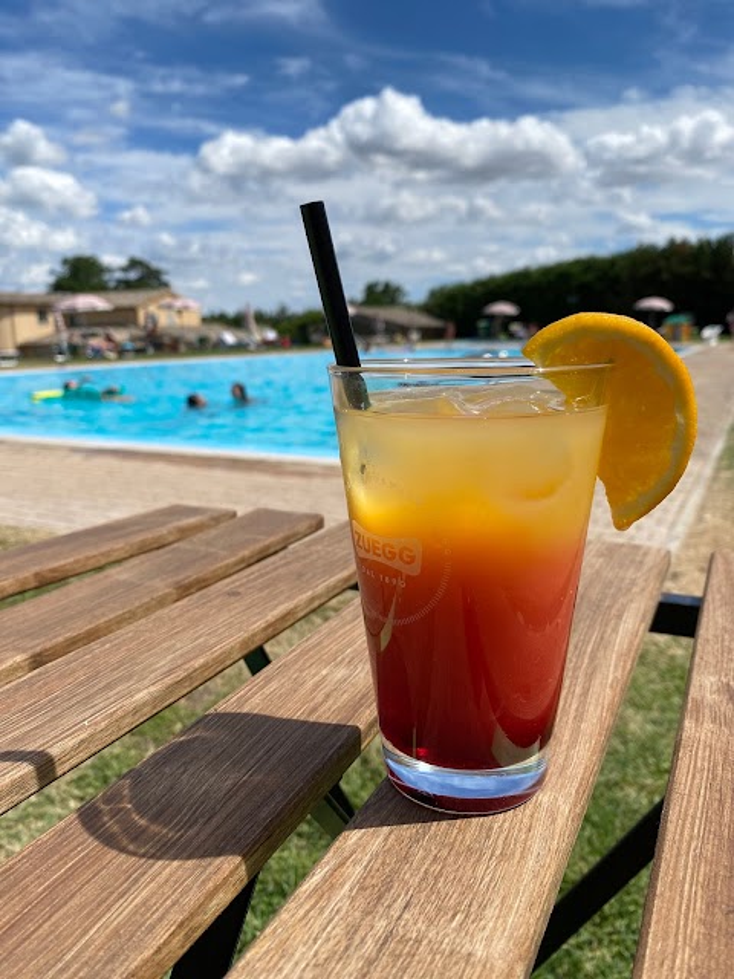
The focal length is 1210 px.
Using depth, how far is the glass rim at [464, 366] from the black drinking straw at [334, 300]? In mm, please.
72
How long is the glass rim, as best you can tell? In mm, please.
82
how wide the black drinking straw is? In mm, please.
8
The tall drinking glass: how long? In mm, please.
138
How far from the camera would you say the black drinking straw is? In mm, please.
406
